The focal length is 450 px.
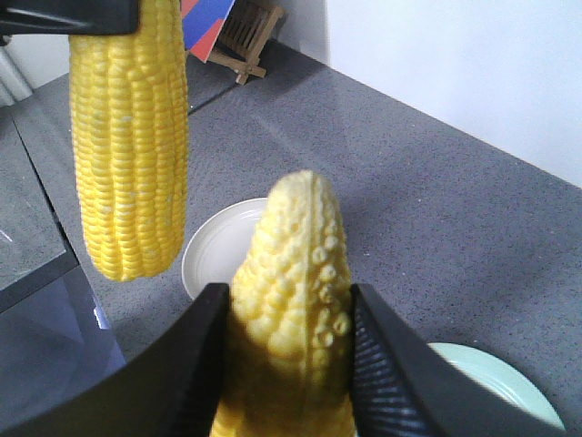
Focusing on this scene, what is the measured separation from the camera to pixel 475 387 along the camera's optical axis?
74mm

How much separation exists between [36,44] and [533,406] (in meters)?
1.224

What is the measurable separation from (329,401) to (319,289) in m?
0.027

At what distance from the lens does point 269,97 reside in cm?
90.7

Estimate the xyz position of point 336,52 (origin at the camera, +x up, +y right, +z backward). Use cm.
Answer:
(29.7, 8.7, -89.4)

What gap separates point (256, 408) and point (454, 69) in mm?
659

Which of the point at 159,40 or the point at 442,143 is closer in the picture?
the point at 159,40

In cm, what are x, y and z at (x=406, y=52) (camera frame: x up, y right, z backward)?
(24.1, 18.5, -72.9)

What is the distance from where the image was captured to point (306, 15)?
3.002 ft

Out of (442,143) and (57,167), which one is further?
(57,167)

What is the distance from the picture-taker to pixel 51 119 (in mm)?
1042

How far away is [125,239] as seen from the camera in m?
0.206

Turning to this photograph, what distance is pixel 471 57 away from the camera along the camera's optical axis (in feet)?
2.065

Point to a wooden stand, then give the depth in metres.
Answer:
(250, 31), 0.966 metres

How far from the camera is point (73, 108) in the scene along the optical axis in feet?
0.617

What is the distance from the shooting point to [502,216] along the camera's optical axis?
0.583m

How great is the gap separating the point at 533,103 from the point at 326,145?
0.310m
